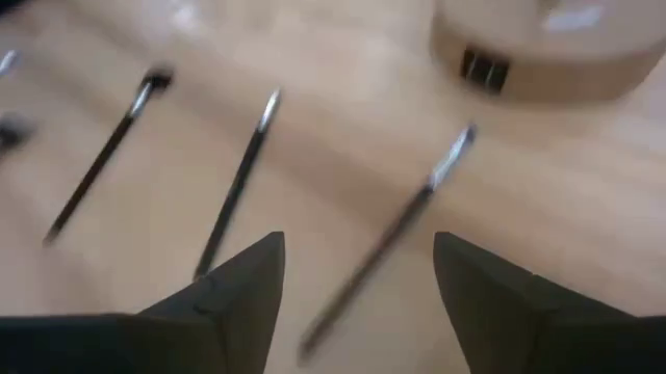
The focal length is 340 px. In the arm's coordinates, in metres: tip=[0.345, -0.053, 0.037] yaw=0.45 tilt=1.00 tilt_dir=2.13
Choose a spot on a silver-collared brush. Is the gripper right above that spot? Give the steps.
Silver-collared brush: at (385, 244)
Going straight down, the gripper lands at: (373, 300)
Error right in the image ≈ 0.008 m
Error up in the image ≈ 0.027 m
Image right, in the arm's axes = (cos(yaw), sin(yaw)) = (cos(0.45), sin(0.45)) = (0.900, 0.435)
Image up, in the arm's axes = (-sin(yaw), cos(yaw)) = (-0.435, 0.900)
Move = error right × image right + error up × image up = 0.008 × (0.900, 0.435) + 0.027 × (-0.435, 0.900) = (-0.005, 0.028) m
Goal = tip + move = (0.345, -0.053) + (-0.005, 0.028) = (0.340, -0.025) m
Length of the move = √((-0.005)² + 0.028²) = 0.028 m
Lined up (within 0.02 m)? 0.028 ≥ 0.02, so no
